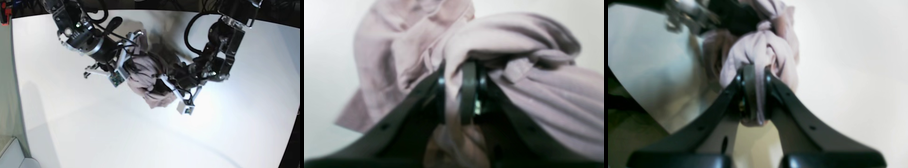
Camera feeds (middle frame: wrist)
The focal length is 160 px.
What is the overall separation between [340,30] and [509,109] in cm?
13.0

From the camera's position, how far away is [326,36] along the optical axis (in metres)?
0.11

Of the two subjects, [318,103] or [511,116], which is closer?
[511,116]

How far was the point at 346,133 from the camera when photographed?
0.389ft

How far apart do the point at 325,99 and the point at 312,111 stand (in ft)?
0.04

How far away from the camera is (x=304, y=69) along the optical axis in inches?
4.38

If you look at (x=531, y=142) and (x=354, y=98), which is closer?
(x=531, y=142)

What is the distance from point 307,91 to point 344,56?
0.116 ft

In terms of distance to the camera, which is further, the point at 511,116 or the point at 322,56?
the point at 322,56

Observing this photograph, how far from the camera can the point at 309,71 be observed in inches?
4.43

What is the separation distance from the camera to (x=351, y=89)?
11.9 centimetres

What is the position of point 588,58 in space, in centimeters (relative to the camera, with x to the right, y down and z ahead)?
(23.8, -4.5, 26.7)

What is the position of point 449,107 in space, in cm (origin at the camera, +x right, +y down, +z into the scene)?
(-0.3, 1.4, 9.9)

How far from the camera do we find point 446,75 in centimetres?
9.8

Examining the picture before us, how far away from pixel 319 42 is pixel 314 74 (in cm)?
2.4

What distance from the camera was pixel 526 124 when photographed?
0.06 metres

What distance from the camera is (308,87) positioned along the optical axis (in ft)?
0.37

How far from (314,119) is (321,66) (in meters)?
0.04

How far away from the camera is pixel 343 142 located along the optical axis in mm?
119

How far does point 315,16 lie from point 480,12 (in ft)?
0.49

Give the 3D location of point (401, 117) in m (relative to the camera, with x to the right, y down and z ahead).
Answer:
(-0.023, 0.015, 0.069)
